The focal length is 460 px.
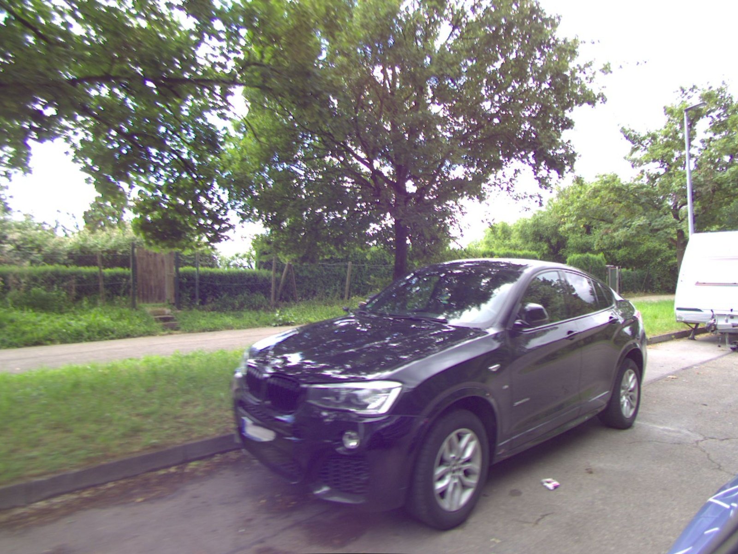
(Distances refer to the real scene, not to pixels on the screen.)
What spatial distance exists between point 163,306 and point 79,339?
2.77m

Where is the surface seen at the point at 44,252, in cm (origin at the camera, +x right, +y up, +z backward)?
(-924, 68, -1274)

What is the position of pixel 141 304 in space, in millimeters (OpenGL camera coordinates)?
(-6257, -734, -12417)

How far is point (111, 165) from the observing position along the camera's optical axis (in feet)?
22.1

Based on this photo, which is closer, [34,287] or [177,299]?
[34,287]

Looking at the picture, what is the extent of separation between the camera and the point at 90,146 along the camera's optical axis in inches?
266

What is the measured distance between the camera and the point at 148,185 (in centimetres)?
731

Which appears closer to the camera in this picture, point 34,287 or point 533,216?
point 34,287

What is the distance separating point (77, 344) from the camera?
32.5 ft

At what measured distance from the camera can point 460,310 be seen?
4.97m

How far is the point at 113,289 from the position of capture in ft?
40.1

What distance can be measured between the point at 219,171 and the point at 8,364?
15.5 ft

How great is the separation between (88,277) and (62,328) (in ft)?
6.03

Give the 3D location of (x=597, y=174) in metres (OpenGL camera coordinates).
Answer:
(8.76, 3.79, -17.84)

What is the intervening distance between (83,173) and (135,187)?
0.78m

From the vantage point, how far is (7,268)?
10.7 m

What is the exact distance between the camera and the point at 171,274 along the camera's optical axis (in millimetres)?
12767

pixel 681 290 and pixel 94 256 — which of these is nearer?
pixel 681 290

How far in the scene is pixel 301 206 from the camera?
248 inches

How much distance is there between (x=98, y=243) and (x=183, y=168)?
7.98m

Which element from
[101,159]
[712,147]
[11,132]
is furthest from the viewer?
[712,147]

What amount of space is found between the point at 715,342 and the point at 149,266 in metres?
13.7

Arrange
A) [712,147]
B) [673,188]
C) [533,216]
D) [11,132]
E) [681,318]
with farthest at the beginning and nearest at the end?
[533,216] → [673,188] → [712,147] → [681,318] → [11,132]
